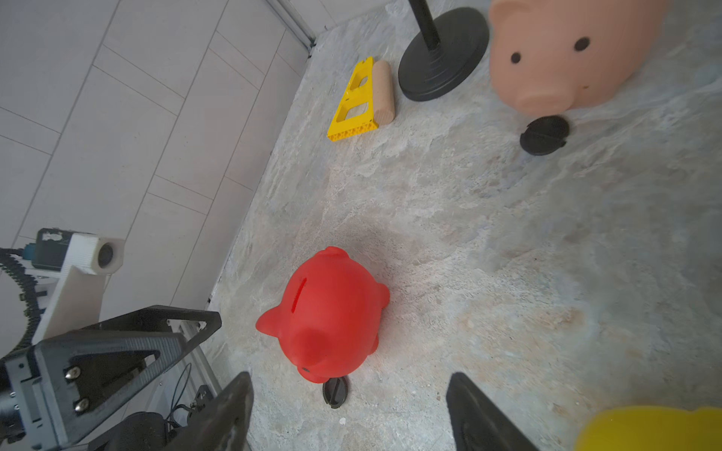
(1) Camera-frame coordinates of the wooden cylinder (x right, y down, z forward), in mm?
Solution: (50, -172, 356)
